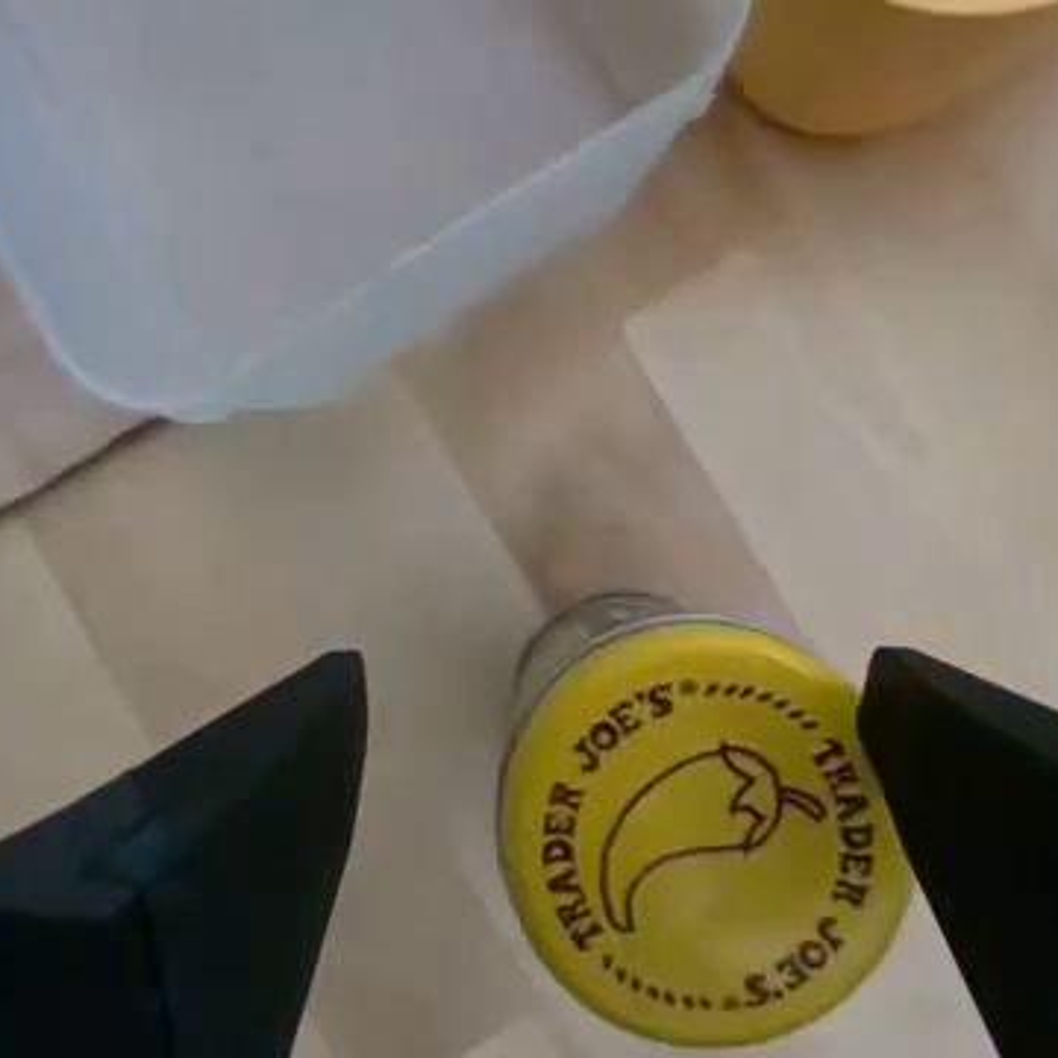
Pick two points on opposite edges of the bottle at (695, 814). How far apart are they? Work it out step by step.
True size ~ 4.2 cm
Opposite edges: (504, 871), (868, 764)
Size in pixels = sqrt((868 - 504)**2 + (871 - 764)**2) = 379 px
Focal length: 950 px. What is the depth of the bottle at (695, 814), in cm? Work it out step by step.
Depth = focal length * true size / size in pixels = 950 * 4.2 / 379 = 10.5 cm
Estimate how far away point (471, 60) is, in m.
0.211
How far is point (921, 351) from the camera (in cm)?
21.0
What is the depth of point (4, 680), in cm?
21.4
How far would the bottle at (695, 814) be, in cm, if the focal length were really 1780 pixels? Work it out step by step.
Depth = focal length * true size / size in pixels = 1780 * 4.2 / 379 = 19.7 cm
